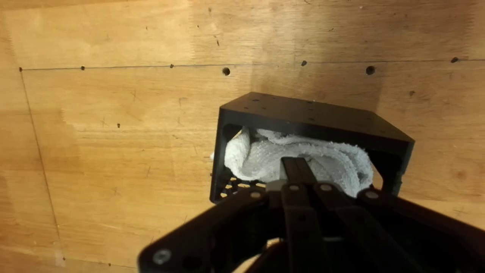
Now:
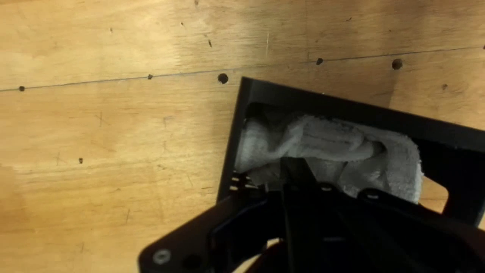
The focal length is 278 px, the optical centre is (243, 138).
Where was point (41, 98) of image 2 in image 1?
[95, 76]
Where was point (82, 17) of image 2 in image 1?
[127, 17]
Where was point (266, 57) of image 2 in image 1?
[261, 56]
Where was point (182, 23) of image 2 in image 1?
[198, 26]
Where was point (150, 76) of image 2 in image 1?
[171, 66]
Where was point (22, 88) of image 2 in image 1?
[83, 68]
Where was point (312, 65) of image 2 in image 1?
[297, 66]
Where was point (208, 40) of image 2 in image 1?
[217, 40]
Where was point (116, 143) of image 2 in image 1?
[144, 115]
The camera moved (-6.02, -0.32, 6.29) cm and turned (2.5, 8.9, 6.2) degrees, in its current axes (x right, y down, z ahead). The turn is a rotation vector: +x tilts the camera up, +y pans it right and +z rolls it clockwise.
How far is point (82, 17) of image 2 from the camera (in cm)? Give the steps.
Match in image 1: (127, 17)
Lens distortion: small
With the camera's turn undone = (127, 17) rotated by (-2.5, -8.9, -6.2) degrees = (62, 38)
Parallax in y = 38 - 17 = 21 px
Pixels from centre = 38 - 138 = -100 px
Depth = (focal length · move down - pixels from centre · move ahead) / parallax = (278 · (-0.32) - (-100) · 6.29) / 21 = (-88.96 - (-629)) / 21 = 540.04 / 21 = 25.7 cm
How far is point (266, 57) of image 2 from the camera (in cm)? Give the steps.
Match in image 1: (261, 56)
Lens distortion: small
With the camera's turn undone = (261, 56) rotated by (-2.5, -8.9, -6.2) degrees = (210, 70)
Parallax in x = 210 - 266 = -56 px
Pixels from centre = 210 - 243 = -33 px
Depth = (focal length · move right - pixels from centre · move ahead) / parallax = (278 · (-6.02) - (-33) · 6.29) / (-56) = (-1673.56 - (-207.57)) / (-56) = -1465.99 / (-56) = 26.2 cm
